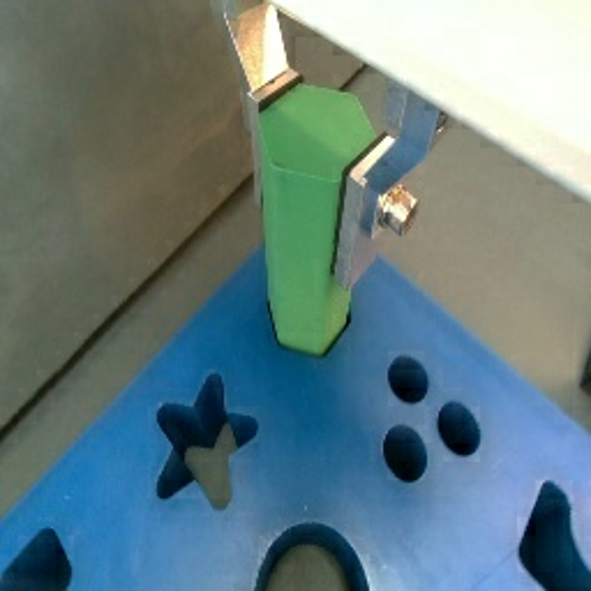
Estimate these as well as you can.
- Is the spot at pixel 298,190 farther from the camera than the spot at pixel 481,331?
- no
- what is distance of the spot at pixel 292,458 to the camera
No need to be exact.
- roughly 6 inches
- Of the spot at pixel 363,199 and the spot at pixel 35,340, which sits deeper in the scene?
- the spot at pixel 35,340
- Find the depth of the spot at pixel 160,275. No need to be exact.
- roughly 10 inches
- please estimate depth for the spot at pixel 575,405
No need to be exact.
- roughly 9 inches
